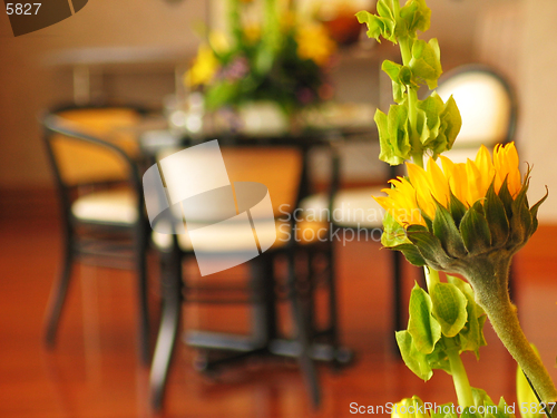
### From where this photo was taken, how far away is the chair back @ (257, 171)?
approximately 7.8 ft

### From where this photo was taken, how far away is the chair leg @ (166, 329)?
approximately 9.0 ft

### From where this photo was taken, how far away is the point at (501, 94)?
approximately 9.8 ft

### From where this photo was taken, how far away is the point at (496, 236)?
approximately 3.7 ft

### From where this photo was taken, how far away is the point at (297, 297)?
approximately 8.9 ft

